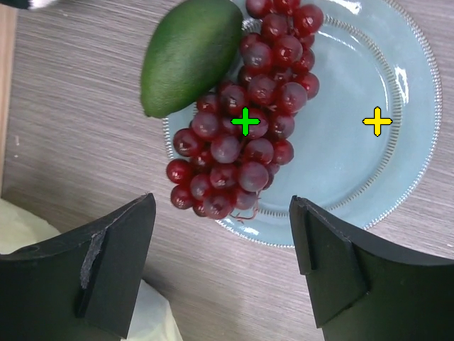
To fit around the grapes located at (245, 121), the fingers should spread 0.02 metres.
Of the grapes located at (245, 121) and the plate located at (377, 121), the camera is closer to the grapes.
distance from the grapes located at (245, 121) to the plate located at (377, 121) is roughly 0.11 metres
